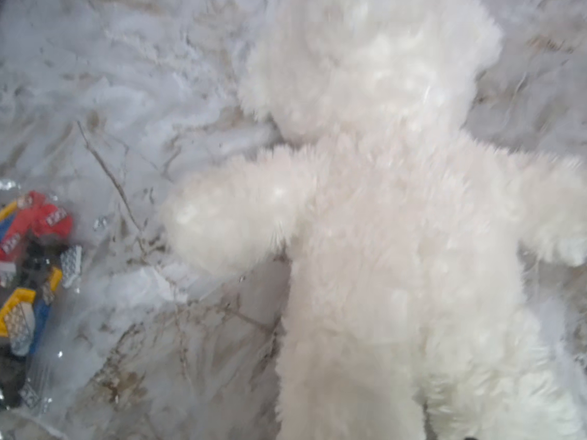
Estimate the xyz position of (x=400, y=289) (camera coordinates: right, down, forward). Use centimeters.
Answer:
(4.4, 2.7, 13.6)

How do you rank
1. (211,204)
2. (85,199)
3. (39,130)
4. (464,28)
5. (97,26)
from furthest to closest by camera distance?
1. (97,26)
2. (39,130)
3. (85,199)
4. (464,28)
5. (211,204)

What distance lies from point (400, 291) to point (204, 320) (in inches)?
4.94

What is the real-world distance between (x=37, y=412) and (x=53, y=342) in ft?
0.117

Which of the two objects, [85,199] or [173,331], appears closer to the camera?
[173,331]

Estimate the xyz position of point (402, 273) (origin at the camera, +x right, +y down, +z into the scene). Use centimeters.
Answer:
(4.5, 2.1, 13.9)

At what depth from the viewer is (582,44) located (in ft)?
0.850

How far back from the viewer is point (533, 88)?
0.816 feet

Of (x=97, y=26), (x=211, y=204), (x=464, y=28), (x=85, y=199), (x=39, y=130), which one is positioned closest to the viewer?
(x=211, y=204)

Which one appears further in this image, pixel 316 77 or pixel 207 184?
pixel 316 77

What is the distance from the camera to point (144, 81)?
27.6 cm

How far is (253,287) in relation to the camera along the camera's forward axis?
0.215 metres

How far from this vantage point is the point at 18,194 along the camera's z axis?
240mm

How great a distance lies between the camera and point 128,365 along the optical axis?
20.6 centimetres

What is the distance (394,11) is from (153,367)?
0.706 feet

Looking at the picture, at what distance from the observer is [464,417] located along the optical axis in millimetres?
126

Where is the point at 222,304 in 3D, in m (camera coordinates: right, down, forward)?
(-0.042, 0.049, 0.213)

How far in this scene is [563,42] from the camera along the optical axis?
261mm

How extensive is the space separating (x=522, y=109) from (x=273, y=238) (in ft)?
0.684

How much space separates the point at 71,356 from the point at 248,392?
0.343 ft

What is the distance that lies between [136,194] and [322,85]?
138 millimetres

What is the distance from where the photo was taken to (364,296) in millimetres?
136

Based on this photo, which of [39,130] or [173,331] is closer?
[173,331]
